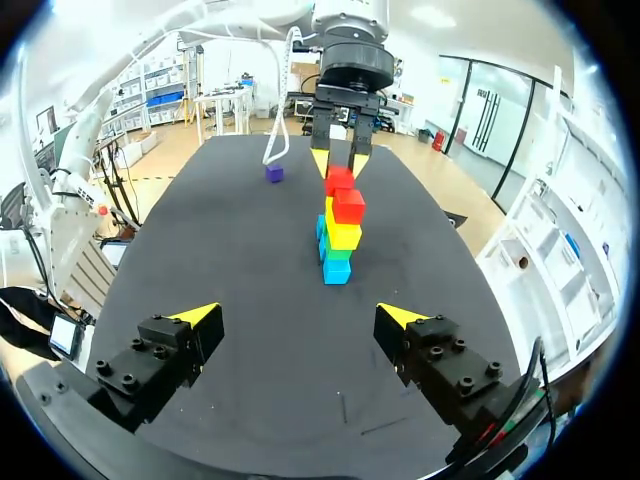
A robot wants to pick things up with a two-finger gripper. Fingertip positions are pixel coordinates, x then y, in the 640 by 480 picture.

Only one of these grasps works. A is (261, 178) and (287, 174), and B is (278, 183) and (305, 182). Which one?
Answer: A

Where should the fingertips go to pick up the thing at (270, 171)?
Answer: [[261, 175], [286, 176]]

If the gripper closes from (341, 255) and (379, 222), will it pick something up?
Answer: No

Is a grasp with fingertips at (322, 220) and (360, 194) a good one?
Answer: Yes

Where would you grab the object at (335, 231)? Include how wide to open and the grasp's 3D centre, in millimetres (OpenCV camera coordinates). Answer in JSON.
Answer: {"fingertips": [[313, 207], [370, 202]], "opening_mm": 78, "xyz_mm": [45, -34, 250]}

